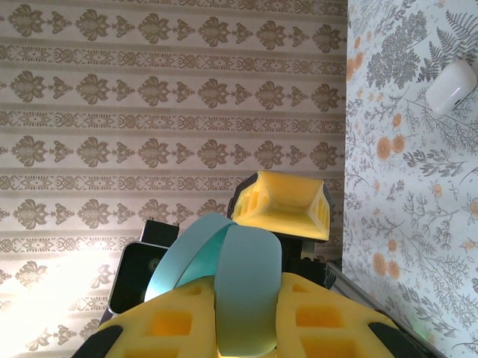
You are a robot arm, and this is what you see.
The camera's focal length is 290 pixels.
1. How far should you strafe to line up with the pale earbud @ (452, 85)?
About 9.6 inches right.
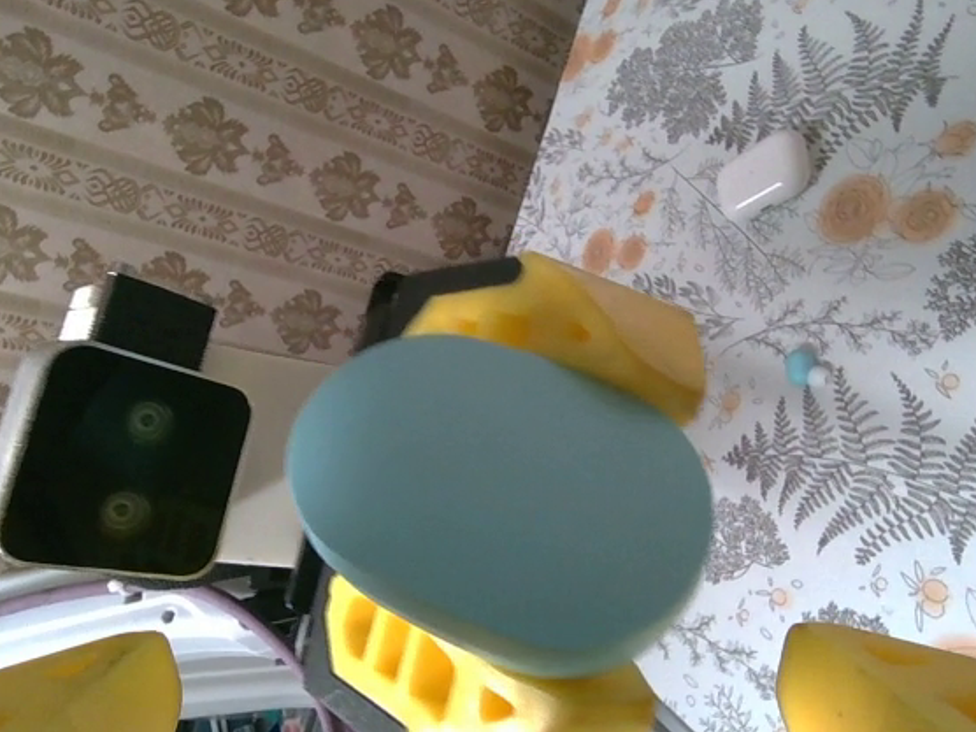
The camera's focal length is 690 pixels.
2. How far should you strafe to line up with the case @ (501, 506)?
About 0.1 inches right.
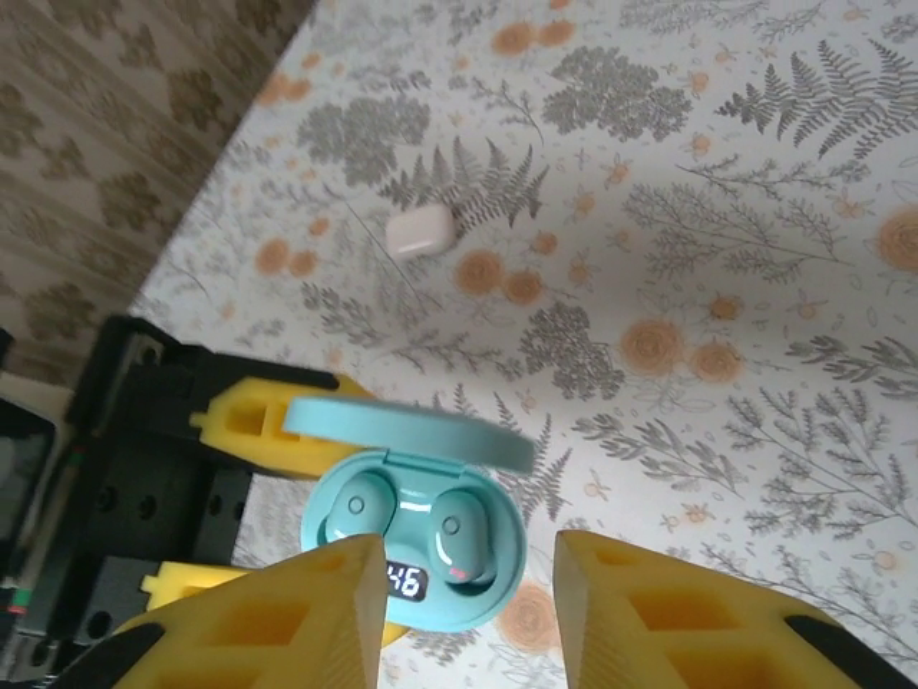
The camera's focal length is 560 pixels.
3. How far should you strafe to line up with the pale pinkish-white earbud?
About 1.2 inches left.
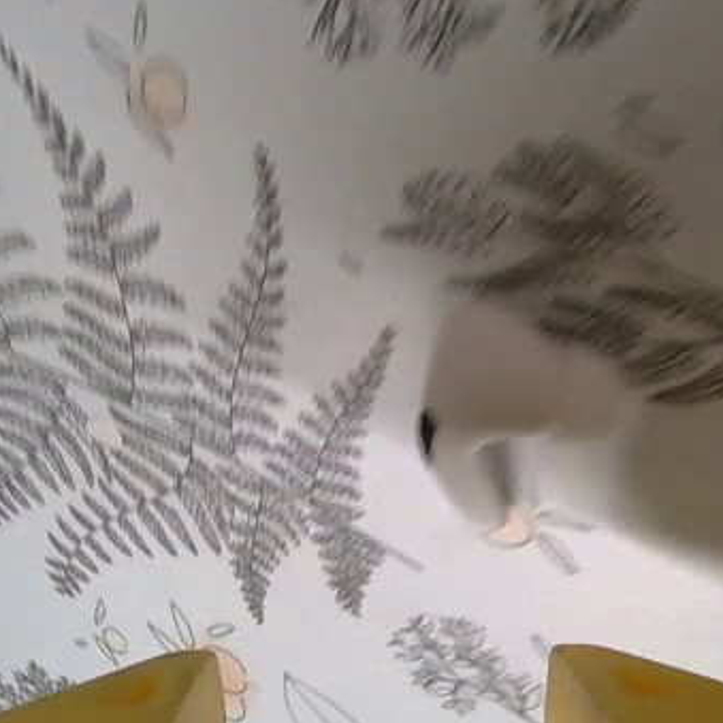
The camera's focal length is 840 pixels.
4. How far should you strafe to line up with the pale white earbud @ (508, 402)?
About 0.6 inches right.
